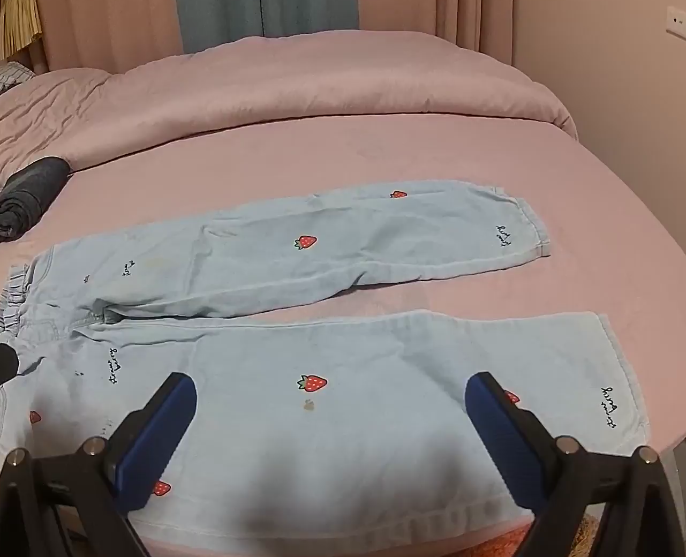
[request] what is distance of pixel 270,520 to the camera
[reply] Looks like 5.7 in.
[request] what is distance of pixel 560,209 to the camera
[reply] Looks like 13.7 in.
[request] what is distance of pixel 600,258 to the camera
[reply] Looks like 11.3 in.
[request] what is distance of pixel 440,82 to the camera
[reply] Looks like 21.2 in.
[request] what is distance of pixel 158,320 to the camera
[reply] Looks like 9.4 in.
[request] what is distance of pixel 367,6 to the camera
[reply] Looks like 36.9 in.
